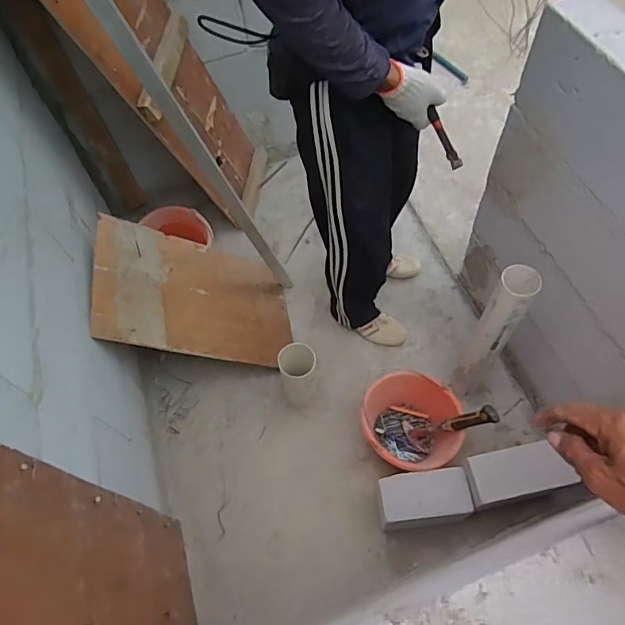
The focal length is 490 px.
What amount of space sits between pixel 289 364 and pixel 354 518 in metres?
0.43

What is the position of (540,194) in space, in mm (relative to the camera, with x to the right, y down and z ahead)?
(494, -255, 1055)

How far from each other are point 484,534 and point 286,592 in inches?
19.14

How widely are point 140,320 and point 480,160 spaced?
1.42 meters

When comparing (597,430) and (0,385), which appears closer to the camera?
(597,430)

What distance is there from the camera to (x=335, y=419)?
1.36m

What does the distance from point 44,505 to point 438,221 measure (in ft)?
4.86

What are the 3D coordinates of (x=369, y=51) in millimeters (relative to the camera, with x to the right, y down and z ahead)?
(83, -381, 712)

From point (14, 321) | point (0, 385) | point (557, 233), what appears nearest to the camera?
point (0, 385)

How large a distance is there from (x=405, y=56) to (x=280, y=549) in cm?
109.9

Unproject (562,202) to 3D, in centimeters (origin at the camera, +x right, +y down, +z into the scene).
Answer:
(51.0, -22.4, 99.4)

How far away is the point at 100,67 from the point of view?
3.685 feet

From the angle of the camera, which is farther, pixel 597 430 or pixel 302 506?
pixel 302 506

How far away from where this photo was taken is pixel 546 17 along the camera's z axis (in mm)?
898

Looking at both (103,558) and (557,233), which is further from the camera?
(557,233)

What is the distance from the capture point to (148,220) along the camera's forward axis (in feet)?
5.15

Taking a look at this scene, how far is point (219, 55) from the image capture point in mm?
1520

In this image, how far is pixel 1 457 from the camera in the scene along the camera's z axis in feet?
1.94

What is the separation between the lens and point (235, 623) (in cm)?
114.5

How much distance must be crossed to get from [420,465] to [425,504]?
101 mm

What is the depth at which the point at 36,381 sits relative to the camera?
0.77m

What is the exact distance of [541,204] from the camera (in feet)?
3.49

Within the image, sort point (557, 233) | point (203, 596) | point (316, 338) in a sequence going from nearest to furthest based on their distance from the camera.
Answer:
point (557, 233) → point (203, 596) → point (316, 338)
